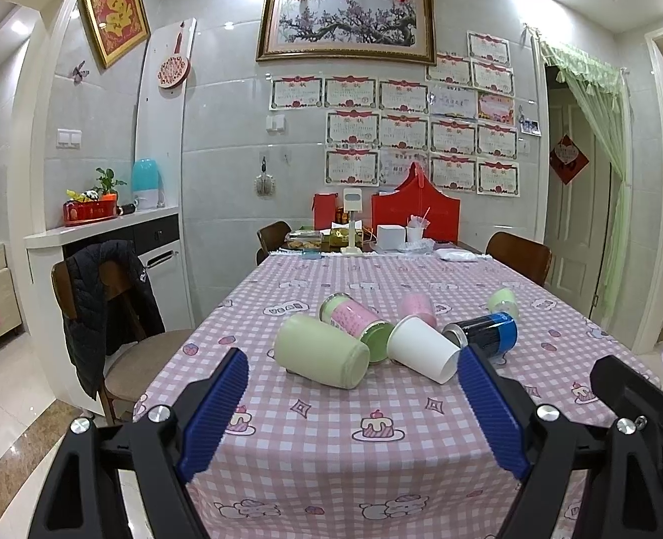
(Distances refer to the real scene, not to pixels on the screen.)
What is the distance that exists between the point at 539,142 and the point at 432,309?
1621 mm

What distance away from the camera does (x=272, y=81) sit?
141.5cm

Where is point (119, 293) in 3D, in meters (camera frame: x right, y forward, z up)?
(-0.806, 0.962, -0.092)

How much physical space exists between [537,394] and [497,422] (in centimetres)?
35.3

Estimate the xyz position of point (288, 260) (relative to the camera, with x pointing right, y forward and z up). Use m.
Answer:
(-0.142, 1.009, 0.029)

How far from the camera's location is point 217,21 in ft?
4.281

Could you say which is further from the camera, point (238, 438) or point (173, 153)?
point (173, 153)

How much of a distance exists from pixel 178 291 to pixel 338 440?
63.08 inches

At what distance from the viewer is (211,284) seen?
67.76 inches

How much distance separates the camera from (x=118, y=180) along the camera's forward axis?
1.365m

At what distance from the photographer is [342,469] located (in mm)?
255

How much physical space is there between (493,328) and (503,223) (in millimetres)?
1419

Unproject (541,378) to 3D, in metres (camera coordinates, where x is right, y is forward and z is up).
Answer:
(0.301, 0.350, -0.161)

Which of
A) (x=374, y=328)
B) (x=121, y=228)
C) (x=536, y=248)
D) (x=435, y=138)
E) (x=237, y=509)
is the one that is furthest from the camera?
(x=435, y=138)

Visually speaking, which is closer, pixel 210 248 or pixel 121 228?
pixel 121 228

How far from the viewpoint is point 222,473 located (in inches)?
10.44

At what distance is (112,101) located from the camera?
1.188 m

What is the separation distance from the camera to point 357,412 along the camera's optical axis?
32.7 cm

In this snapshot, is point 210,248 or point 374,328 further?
point 210,248

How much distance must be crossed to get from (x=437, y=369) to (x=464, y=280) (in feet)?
1.689

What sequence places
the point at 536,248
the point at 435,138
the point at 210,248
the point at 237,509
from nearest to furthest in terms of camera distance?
1. the point at 237,509
2. the point at 536,248
3. the point at 435,138
4. the point at 210,248

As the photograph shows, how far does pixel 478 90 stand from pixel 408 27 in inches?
21.00

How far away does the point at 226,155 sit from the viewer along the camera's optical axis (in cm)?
152.9
